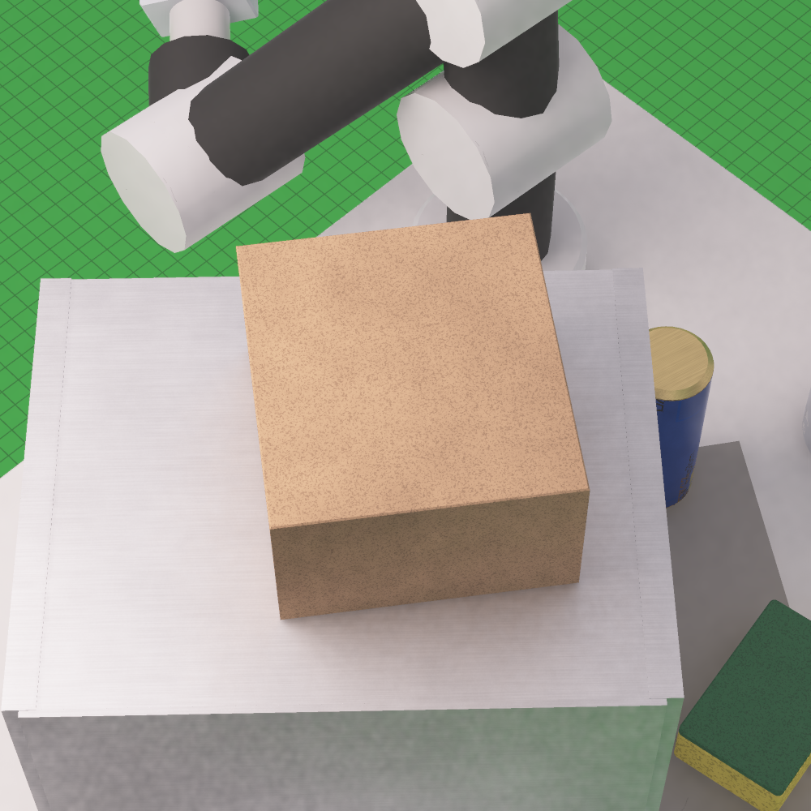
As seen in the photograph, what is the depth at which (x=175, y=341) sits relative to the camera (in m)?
1.166

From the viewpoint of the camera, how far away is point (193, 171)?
1395mm

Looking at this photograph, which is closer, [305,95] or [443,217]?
[305,95]

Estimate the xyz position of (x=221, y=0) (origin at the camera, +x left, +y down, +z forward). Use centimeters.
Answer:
(12.4, -27.3, 148.3)

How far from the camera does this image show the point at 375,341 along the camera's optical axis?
3.467 feet

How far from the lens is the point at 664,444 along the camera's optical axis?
1327 millimetres

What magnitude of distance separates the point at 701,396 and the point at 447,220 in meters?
0.246

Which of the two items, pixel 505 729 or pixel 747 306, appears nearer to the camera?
pixel 505 729

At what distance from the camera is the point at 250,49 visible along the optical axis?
2.747 metres

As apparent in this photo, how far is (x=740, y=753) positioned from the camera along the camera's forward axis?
4.149 ft

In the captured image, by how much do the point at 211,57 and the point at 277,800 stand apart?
20.87 inches

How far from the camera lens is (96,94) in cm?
270.8

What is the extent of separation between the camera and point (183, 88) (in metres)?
1.427

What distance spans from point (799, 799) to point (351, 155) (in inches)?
58.80

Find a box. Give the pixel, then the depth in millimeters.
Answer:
[412,416], 1033 millimeters

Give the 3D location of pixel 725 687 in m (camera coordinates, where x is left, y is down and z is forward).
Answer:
(-0.187, 0.165, 1.288)

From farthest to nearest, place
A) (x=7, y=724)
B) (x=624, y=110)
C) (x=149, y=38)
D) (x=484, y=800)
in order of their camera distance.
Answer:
1. (x=149, y=38)
2. (x=624, y=110)
3. (x=484, y=800)
4. (x=7, y=724)

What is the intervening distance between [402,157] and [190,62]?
1.224 meters
